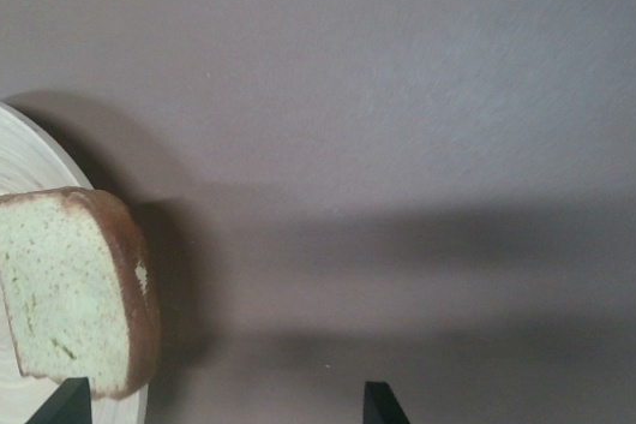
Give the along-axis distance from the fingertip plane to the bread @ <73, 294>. about 7.6 cm
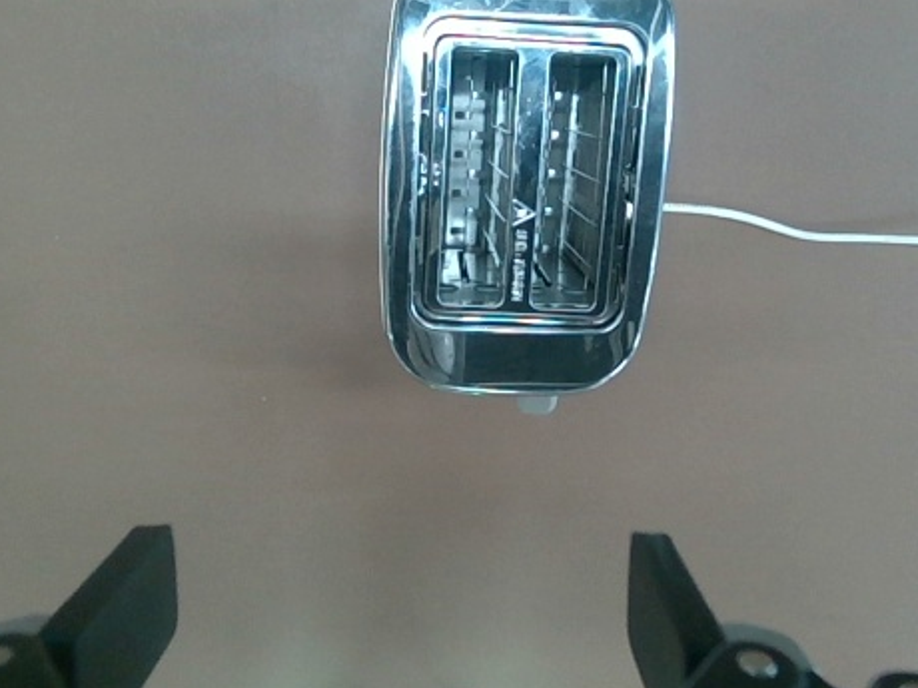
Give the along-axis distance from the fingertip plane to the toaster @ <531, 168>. about 27.2 cm
